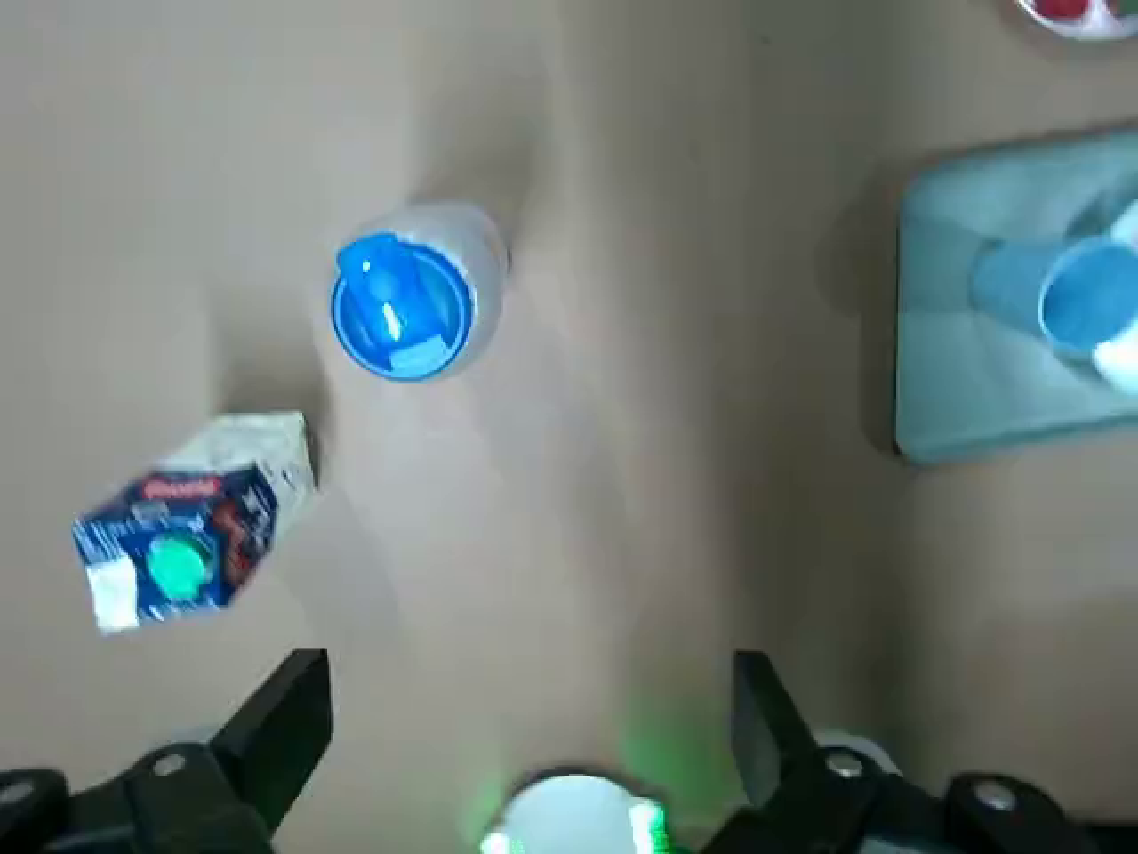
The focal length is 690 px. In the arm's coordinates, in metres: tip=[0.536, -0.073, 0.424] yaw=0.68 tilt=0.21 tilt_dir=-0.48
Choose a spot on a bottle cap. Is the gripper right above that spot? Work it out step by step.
Bottle cap: pixel (404, 308)
Going straight down, the gripper lands at: (526, 334)
Gap right in the picture ≈ -0.054 m
Gap up in the picture ≈ 0.056 m
Picture right, in the arm's axes = (cos(yaw), sin(yaw)) = (cos(0.68), sin(0.68)) = (0.778, 0.629)
Picture up, in the arm's axes = (-sin(yaw), cos(yaw)) = (-0.629, 0.778)
Move = gap right × picture right + gap up × picture up = -0.054 × (0.778, 0.629) + 0.056 × (-0.629, 0.778) = (-0.077, 0.010) m
New position = tip + move = (0.536, -0.073) + (-0.077, 0.010) = (0.459, -0.063) m
Distance to move = √((-0.077)² + 0.010²) = 0.078 m
Lined up (within 0.02 m)? 0.078 ≥ 0.02, so no
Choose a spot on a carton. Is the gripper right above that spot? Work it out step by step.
Carton: pixel (192, 543)
Going straight down, the gripper lands at: (526, 334)
Gap right in the picture ≈ -0.196 m
Gap up in the picture ≈ -0.085 m
Picture right, in the arm's axes = (cos(yaw), sin(yaw)) = (cos(0.68), sin(0.68)) = (0.778, 0.629)
Picture up, in the arm's axes = (-sin(yaw), cos(yaw)) = (-0.629, 0.778)
Move = gap right × picture right + gap up × picture up = -0.196 × (0.778, 0.629) + (-0.085) × (-0.629, 0.778) = (-0.099, -0.189) m
New position = tip + move = (0.536, -0.073) + (-0.099, -0.189) = (0.437, -0.262) m
Distance to move = √((-0.099)² + (-0.189)²) = 0.213 m
Lined up (within 0.02 m)? 0.213 ≥ 0.02, so no
